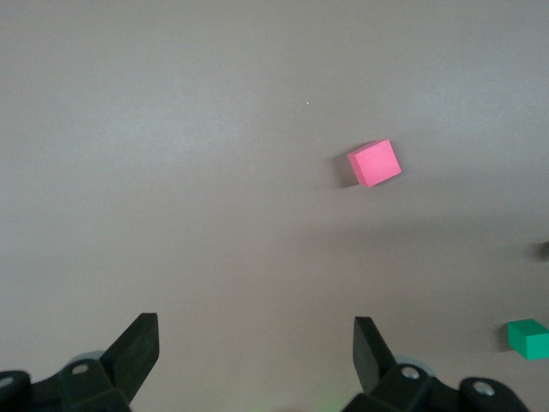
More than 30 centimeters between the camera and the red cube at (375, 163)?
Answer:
Yes
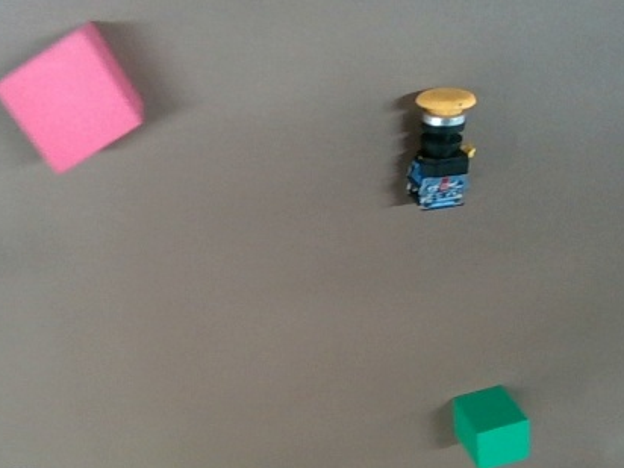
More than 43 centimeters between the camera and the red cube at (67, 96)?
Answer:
No
